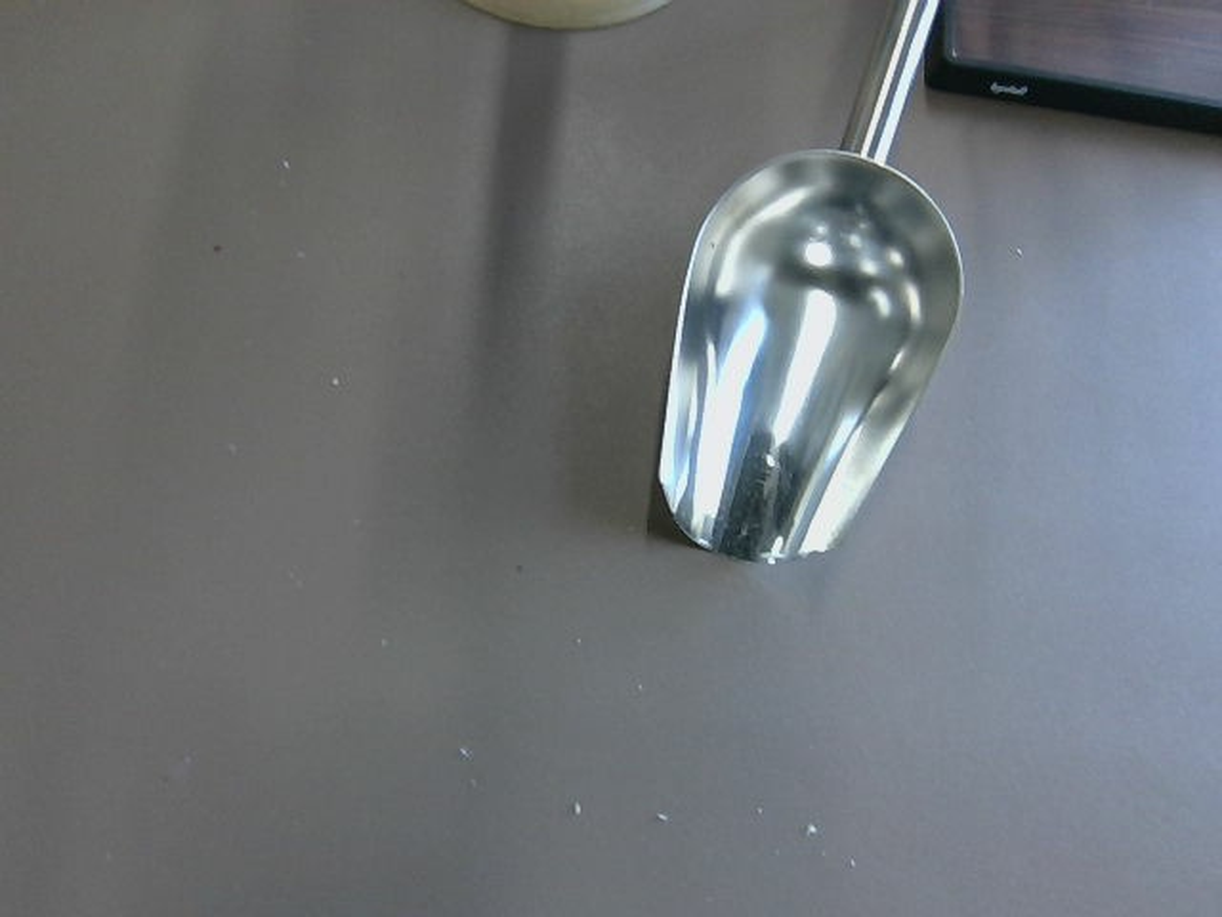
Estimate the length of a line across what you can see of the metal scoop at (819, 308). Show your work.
Real size: about 18.8 cm
Edges: (769, 561), (867, 68)
Size in pixels = sqrt((867 - 769)^2 + (561 - 68)^2) = 503 px
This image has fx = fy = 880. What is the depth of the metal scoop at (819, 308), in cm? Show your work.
Distance from the camera = focal length * real size / size in pixels = 880 * 18.8 / 503 = 32.9 cm
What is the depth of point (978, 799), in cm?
31.4
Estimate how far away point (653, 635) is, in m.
0.316
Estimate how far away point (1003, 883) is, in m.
0.308
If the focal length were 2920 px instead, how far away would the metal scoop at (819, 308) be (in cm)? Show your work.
Distance from the camera = focal length * real size / size in pixels = 2920 * 18.8 / 503 = 109.1 cm
